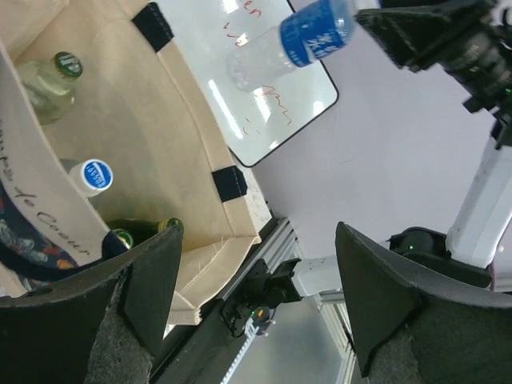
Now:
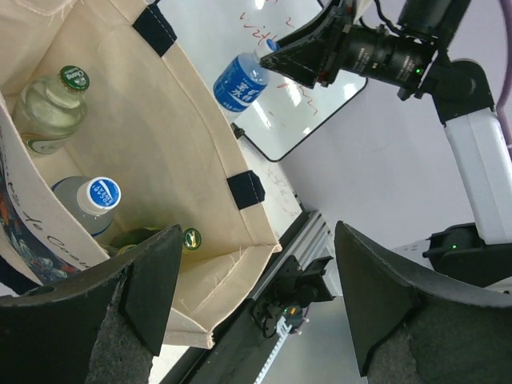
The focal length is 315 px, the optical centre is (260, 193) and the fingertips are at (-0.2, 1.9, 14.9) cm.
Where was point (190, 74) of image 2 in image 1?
[184, 71]
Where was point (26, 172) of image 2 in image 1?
[31, 143]
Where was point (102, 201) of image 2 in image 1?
[95, 182]
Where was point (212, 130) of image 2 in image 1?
[200, 125]
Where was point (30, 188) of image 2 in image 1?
[33, 160]
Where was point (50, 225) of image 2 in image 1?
[46, 199]
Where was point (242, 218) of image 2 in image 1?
[224, 210]
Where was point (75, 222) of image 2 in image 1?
[79, 196]
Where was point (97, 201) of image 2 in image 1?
[90, 181]
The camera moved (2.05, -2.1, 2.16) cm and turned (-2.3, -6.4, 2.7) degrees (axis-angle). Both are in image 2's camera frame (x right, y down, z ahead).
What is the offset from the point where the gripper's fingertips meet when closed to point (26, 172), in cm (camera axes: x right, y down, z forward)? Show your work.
In image 1: (31, 143)
Lens distortion: small
Corrected for the turn = (31, 143) rotated by (2.3, 6.4, -2.7) degrees = (78, 143)
Shift in x = 78 - 26 = 52 px
Pixels from centre = 78 - 260 = -182 px
Depth = (focal length * move right - pixels from centre * move ahead) / shift = (315 * 2.05 - (-182) * 2.16) / 52 = (645.75 - (-393.12)) / 52 = 1038.87 / 52 = 20.0 cm
Right of the camera ≈ -15.1 cm
Down from the camera ≈ -1.3 cm
From the fingertips = (right, down, depth) - fingertips = (-15.1, -1.3, 20.0) - (-0.2, 1.9, 14.9) = (-14.9, -3.2, 5.1) cm
If I closed now, would that point be between the fingertips? no
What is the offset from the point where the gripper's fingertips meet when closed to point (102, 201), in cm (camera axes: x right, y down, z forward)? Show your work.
In image 1: (95, 182)
Lens distortion: small
Corrected for the turn = (95, 182) rotated by (2.3, 6.4, -2.7) degrees = (137, 177)
Shift in x = 137 - 102 = 35 px
Pixels from centre = 137 - 260 = -123 px
Depth = (focal length * move right - pixels from centre * move ahead) / shift = (315 * 2.05 - (-123) * 2.16) / 35 = (645.75 - (-265.68)) / 35 = 911.43 / 35 = 26.0 cm
Right of the camera = (x - centre x) * depth / focal length = (102 - 260) * 26.0 / 315 = -13.0 cm
Down from the camera = (y - centre y) * depth / focal length = (201 - 193) * 26.0 / 315 = 0.7 cm
From the fingertips = (right, down, depth) - fingertips = (-13.0, 0.7, 26.0) - (-0.2, 1.9, 14.9) = (-12.8, -1.2, 11.1) cm
If I closed now, would that point be between the fingertips? no
